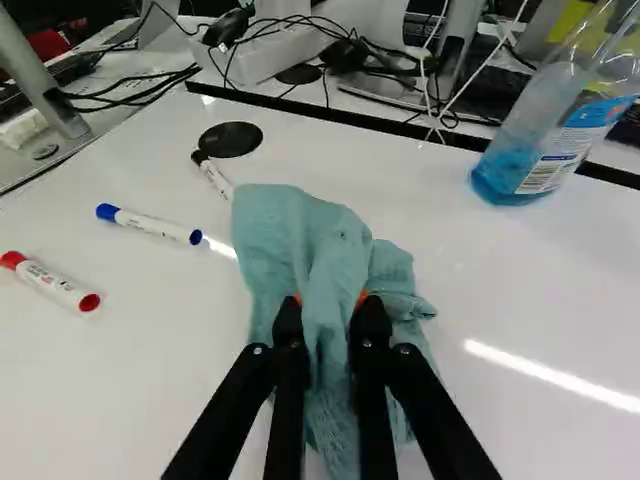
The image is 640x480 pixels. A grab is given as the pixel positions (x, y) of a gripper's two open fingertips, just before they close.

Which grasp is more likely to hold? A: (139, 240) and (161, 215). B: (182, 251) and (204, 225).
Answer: A

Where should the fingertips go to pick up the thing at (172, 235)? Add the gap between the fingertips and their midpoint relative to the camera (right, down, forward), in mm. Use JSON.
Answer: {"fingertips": [[136, 240], [159, 214]], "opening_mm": 37, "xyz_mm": [-189, -23, 249]}

